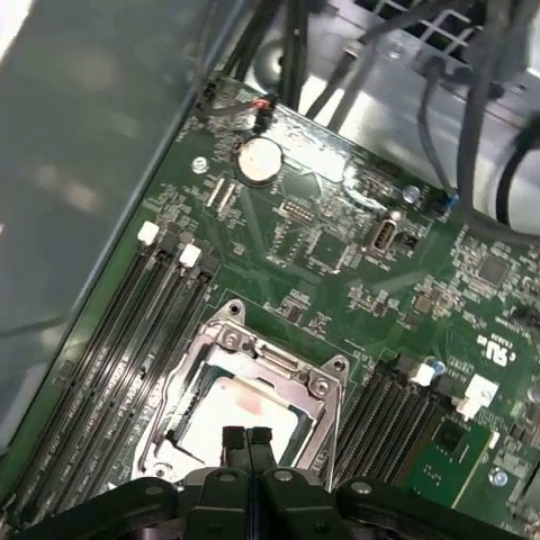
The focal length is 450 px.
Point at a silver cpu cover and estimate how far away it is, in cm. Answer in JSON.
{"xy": [234, 377], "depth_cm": 20.4}
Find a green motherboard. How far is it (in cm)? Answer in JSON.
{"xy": [351, 259], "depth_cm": 21.1}
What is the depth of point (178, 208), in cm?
21.0
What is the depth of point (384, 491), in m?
0.104
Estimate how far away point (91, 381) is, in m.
0.208
